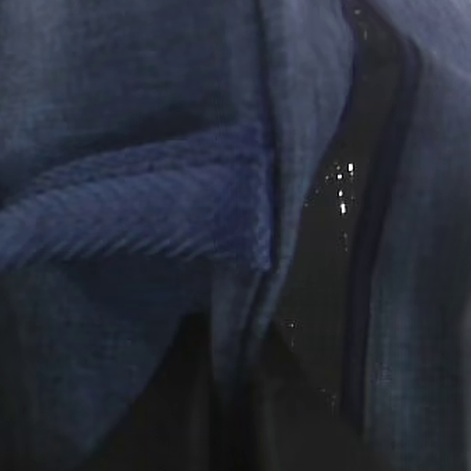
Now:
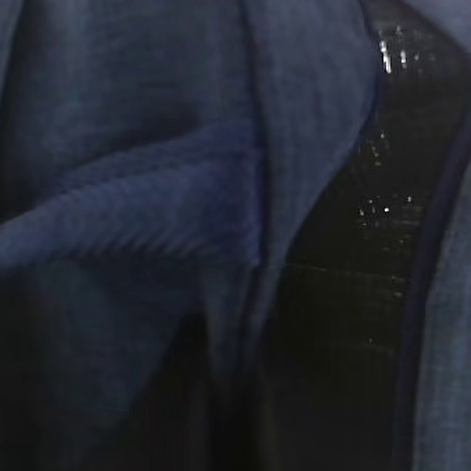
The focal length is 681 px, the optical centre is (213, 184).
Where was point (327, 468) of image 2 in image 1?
on the gripper
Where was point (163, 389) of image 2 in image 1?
on the gripper
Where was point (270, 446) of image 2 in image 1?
on the gripper
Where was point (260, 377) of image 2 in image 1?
on the gripper
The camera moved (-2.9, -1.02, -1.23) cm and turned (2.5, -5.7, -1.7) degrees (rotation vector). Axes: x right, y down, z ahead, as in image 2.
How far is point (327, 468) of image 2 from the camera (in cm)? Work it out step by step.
Match in image 1: it moves with the camera, so can't triangulate
Depth ~ 7.3 cm
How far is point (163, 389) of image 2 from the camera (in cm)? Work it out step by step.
Match in image 1: it moves with the camera, so can't triangulate
Depth ~ 9.1 cm
